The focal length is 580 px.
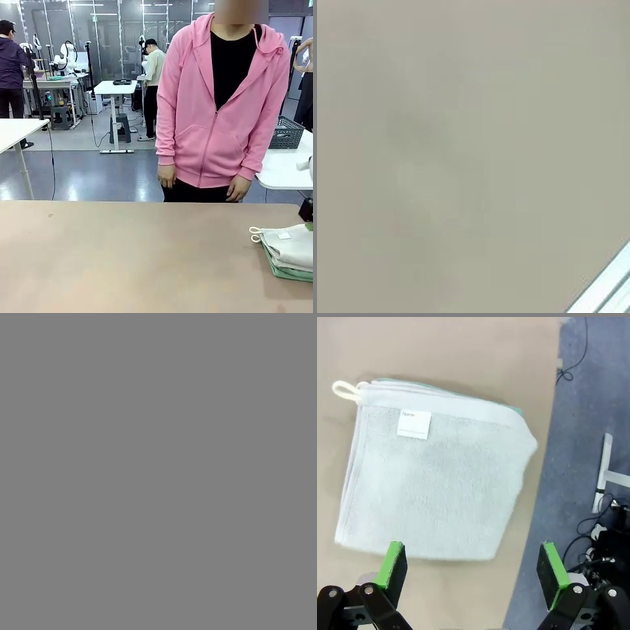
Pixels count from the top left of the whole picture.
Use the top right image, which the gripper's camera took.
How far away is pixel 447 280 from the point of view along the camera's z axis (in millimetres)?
575

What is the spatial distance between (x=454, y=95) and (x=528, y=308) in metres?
0.23

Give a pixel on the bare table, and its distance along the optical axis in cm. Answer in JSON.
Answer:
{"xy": [431, 122], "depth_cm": 59.4}

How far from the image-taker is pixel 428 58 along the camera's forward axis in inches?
23.71

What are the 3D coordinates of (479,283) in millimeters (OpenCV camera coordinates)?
(7, 126, 572)

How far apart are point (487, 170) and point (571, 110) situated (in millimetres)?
105

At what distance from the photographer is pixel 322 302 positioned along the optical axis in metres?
0.58

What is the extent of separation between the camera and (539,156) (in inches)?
22.98

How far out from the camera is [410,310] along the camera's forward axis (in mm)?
573

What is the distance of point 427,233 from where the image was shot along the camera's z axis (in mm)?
581

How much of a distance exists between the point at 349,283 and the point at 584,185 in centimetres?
25.9

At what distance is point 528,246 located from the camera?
1.883 ft

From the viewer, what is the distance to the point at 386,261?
58.1 cm

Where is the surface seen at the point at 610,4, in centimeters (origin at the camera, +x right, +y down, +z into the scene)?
(14.5, -16.4, 59.8)

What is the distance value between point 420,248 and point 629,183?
0.723 feet
